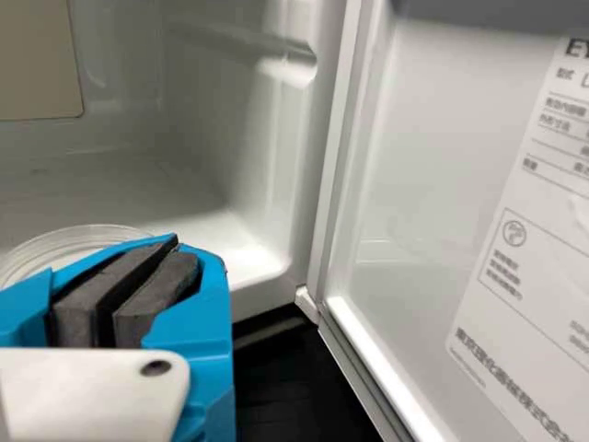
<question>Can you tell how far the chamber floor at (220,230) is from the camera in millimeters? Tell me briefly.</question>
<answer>The depth is 353 mm.</answer>
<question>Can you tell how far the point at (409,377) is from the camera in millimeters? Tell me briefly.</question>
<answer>The depth is 219 mm.</answer>
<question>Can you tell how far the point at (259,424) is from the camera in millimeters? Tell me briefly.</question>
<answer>The depth is 297 mm.</answer>
